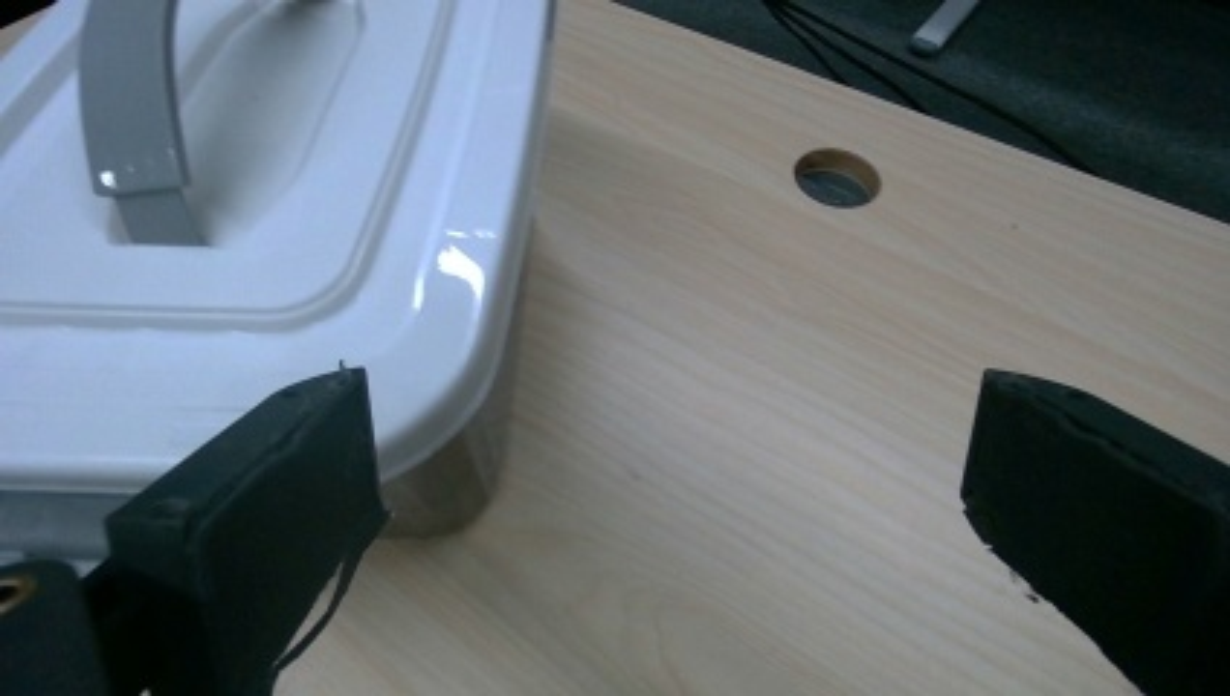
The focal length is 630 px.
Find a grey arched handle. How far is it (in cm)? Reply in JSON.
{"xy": [129, 108], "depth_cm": 14.7}
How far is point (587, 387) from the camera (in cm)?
28.7
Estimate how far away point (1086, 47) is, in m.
1.438
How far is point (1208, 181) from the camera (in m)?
1.203
